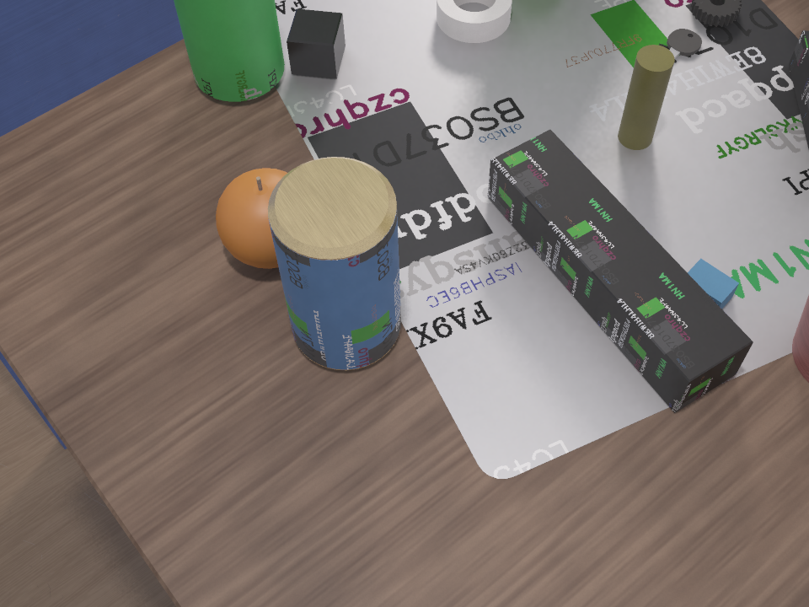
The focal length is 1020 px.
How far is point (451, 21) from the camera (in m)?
0.739
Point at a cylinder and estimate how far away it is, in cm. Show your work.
Position in the image: (645, 96)
Edge pixels: (628, 93), (662, 101)
Span in the image = √((662 − 628)² + (101 − 93)²) = 35 px
True span ≈ 2.2 cm
Depth = focal length × true span / span in the image = 1020 × 2.2 / 35 = 64.1 cm
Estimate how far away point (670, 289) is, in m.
0.583
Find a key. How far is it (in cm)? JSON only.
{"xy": [683, 42], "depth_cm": 74.0}
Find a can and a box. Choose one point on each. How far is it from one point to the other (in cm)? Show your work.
Can: pixel (338, 260), depth ≈ 50.3 cm
Box: pixel (617, 271), depth ≈ 59.0 cm
Difference in the image plane ≈ 15.6 cm
Depth difference = 59.0 − 50.3 = 8.7 cm
Distance = √(difference in the image plane² + depth difference²) = √(15.6² + 8.7²) = 17.9 cm
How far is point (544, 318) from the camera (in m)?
0.620
